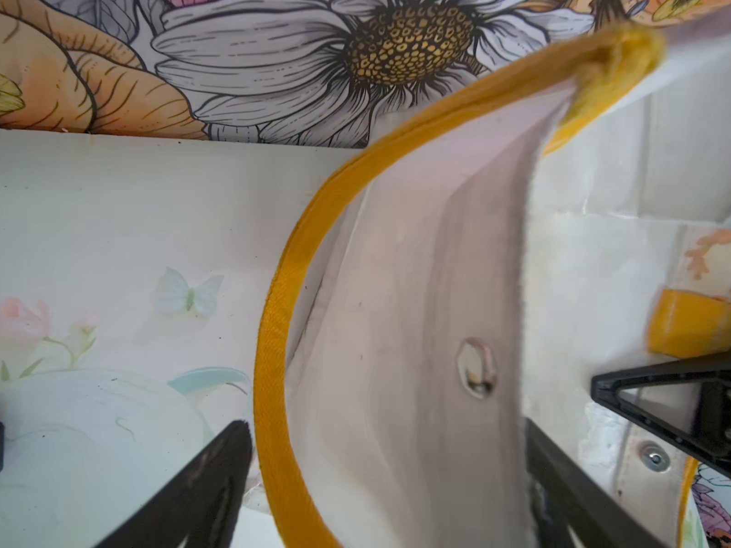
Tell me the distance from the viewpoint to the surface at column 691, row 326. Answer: 0.182 m
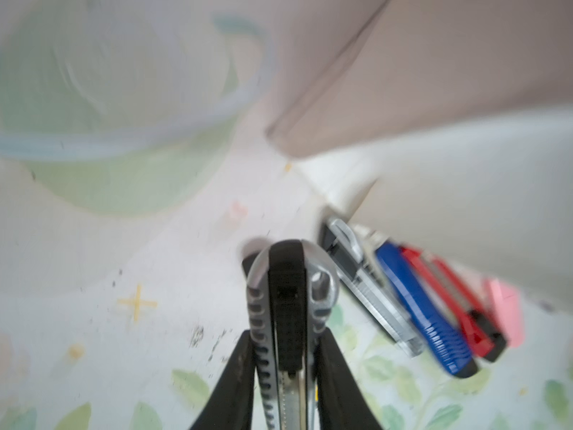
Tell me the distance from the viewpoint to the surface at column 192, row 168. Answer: 0.214 m
